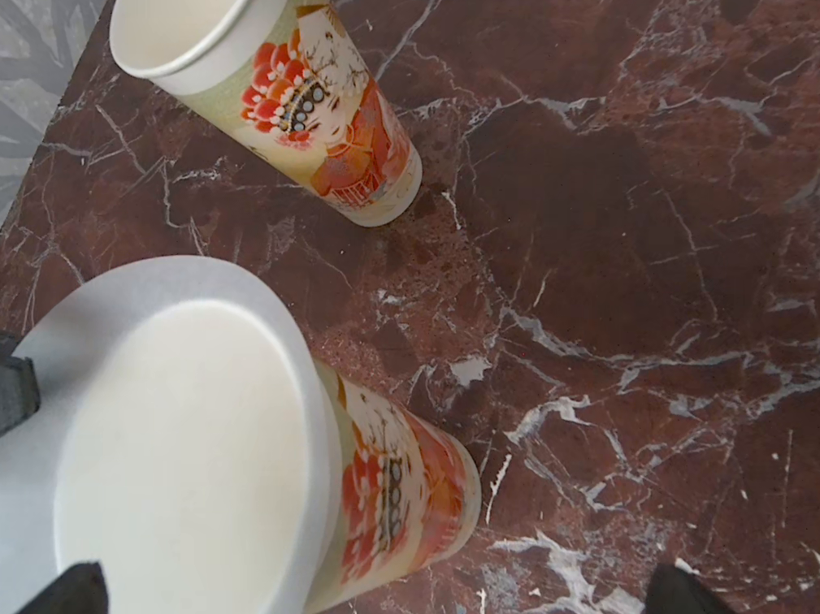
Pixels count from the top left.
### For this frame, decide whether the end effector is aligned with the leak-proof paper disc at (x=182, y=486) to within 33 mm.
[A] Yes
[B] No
B

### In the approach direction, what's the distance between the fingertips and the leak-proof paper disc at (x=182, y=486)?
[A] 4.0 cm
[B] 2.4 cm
A

